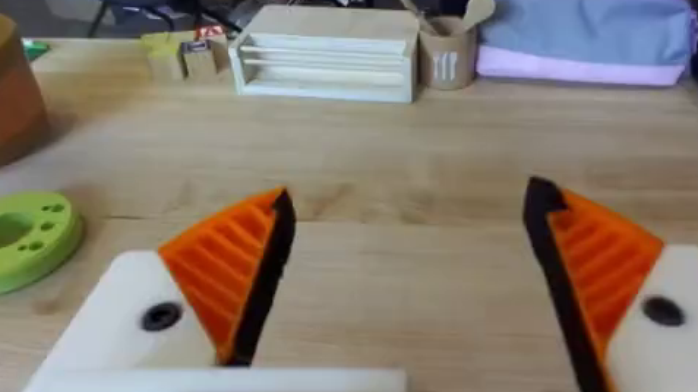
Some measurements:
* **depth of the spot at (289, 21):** 23.1 in.
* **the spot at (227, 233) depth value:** 6.5 in.
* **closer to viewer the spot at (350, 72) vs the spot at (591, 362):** The spot at (591, 362).
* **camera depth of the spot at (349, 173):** 18.4 in.
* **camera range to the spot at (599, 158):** 18.0 in.
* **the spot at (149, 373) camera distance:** 4.3 in.
